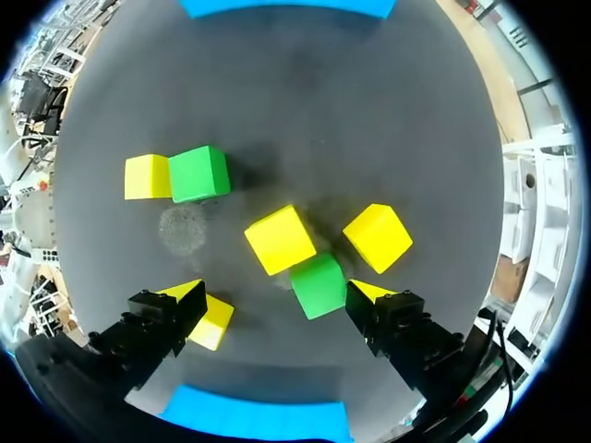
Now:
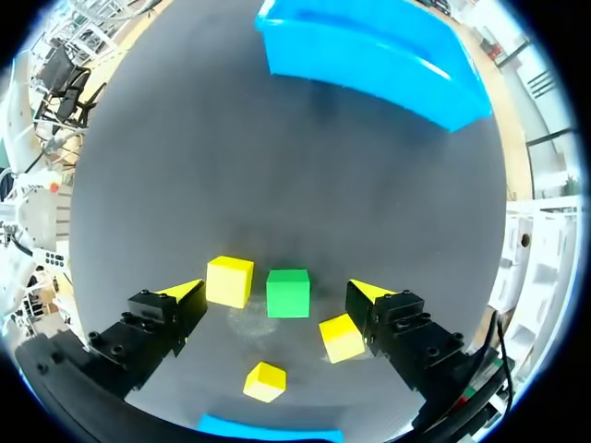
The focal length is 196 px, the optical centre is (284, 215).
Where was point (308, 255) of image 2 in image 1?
[219, 134]
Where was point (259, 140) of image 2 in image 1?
[178, 63]
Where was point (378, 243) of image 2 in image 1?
[297, 106]
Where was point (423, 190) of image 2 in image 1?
[347, 56]
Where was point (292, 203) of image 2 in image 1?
[201, 95]
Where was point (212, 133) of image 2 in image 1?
[146, 74]
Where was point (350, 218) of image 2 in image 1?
[258, 90]
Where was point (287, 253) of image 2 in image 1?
[199, 139]
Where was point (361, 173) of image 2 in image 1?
[266, 54]
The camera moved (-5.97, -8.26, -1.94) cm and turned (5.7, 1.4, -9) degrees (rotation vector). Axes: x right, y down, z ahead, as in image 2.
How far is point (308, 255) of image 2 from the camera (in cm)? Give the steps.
Match in image 1: (219, 134)
Lens distortion: too large to triangulate
Depth by eye ~ 14.9 cm
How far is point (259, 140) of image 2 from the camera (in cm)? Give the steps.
Match in image 1: (178, 63)
Lens distortion: too large to triangulate
Depth by eye ~ 15.3 cm
